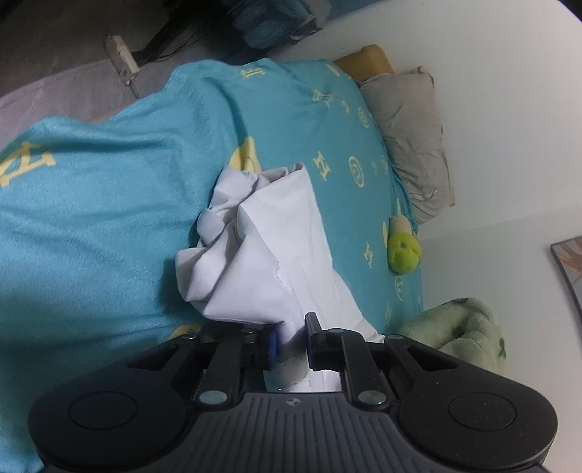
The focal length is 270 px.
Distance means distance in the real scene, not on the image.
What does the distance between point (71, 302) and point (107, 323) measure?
0.025 metres

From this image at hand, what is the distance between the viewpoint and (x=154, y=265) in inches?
6.29

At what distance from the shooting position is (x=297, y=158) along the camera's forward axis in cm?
35.5

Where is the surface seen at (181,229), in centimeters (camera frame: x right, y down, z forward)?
(-8.1, -1.8, 18.4)

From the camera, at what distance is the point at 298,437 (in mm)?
47

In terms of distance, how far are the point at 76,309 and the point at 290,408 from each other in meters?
0.129

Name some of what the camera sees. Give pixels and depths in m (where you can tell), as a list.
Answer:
- beige pillow [410, 137]: 0.953 m
- mustard cushion [366, 59]: 0.860 m
- green fleece blanket [462, 331]: 0.503 m
- white garment [262, 254]
- yellow-green toy [404, 251]: 0.719 m

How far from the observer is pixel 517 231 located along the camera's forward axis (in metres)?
1.118

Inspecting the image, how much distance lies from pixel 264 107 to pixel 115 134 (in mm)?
220

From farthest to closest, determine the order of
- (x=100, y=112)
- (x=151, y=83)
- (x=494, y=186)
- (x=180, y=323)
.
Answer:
(x=494, y=186)
(x=151, y=83)
(x=100, y=112)
(x=180, y=323)

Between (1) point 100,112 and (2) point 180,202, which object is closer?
(2) point 180,202

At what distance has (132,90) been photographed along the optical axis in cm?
53.8

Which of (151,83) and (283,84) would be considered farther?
(151,83)

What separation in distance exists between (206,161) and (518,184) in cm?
157.5

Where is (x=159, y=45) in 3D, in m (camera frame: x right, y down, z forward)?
(-0.389, -0.606, 0.535)

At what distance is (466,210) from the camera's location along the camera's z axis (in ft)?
4.201

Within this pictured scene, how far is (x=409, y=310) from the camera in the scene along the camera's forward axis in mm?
832

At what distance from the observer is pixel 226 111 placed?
0.259 meters
